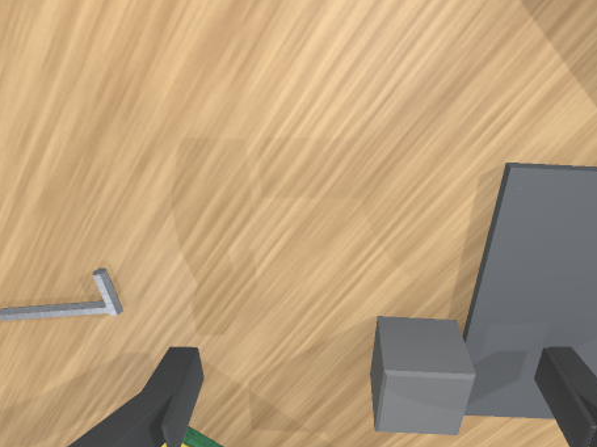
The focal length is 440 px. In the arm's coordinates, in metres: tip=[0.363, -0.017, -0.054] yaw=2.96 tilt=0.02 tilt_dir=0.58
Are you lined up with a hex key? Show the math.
Hex key: at (71, 308)
Where the gripper would land: (367, 339)
Error right in the image: about -0.087 m
Error up in the image: about 0.014 m
Image right, in the arm's axes = (cos(yaw), sin(yaw)) = (cos(2.96), sin(2.96)) = (-0.984, 0.181)
Image up, in the arm's axes = (-sin(yaw), cos(yaw)) = (-0.181, -0.984)
Move = error right * image right + error up * image up = -0.087 * (-0.984, 0.181) + 0.014 * (-0.181, -0.984) = (0.083, -0.030) m
Goal = tip + move = (0.363, -0.017) + (0.083, -0.030) = (0.446, -0.047) m
Length of the move = sqrt(0.083^2 + (-0.030)^2) = 0.088 m
Lined up (within 0.02 m)? 0.088 >= 0.02, so no
